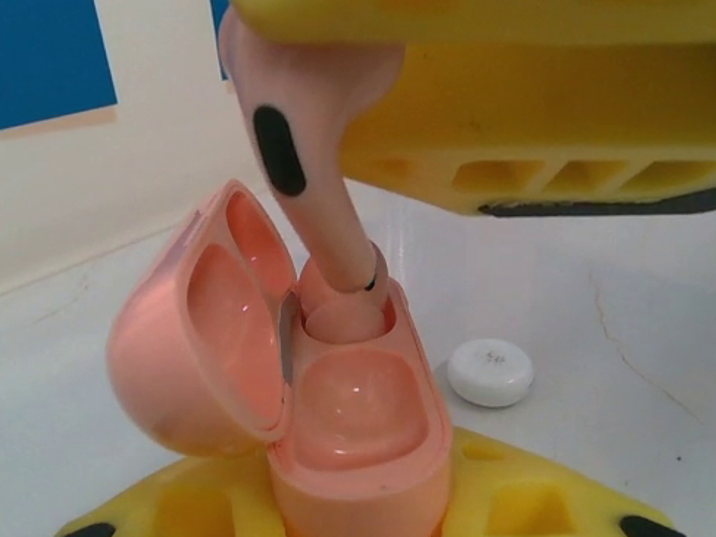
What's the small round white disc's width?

48 millimeters

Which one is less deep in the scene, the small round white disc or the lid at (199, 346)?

the lid

